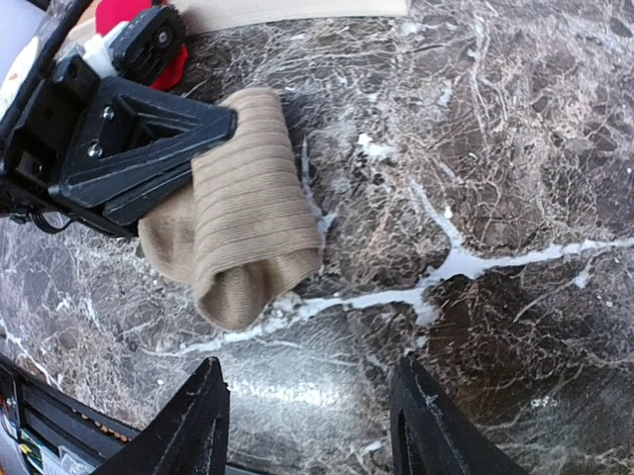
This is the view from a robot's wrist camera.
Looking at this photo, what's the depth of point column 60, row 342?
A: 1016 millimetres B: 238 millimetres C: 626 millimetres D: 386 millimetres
B
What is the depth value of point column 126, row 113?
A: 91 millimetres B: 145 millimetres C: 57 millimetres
B
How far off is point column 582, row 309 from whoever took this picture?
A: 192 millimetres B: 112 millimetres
B
